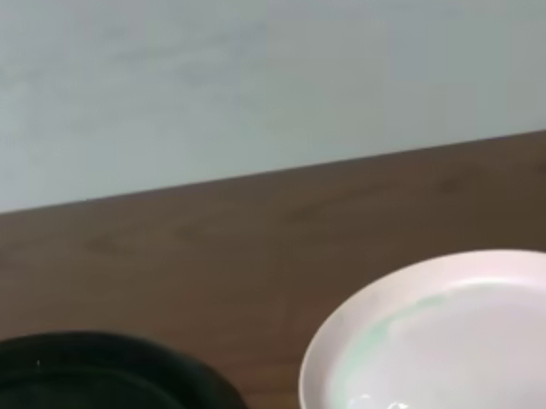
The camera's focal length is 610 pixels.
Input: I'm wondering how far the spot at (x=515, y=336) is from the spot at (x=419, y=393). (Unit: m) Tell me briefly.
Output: I'd say 0.067 meters.
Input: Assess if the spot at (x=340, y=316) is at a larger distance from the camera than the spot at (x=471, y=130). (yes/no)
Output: No
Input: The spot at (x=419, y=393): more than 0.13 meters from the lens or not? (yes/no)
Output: Yes
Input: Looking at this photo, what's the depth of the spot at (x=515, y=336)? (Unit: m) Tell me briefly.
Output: About 0.332 meters.
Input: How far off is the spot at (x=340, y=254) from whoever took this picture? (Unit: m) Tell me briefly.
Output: It's 0.467 meters away.
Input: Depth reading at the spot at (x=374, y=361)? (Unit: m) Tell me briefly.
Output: It's about 0.348 meters away.
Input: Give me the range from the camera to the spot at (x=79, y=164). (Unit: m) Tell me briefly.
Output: It's 0.672 meters away.
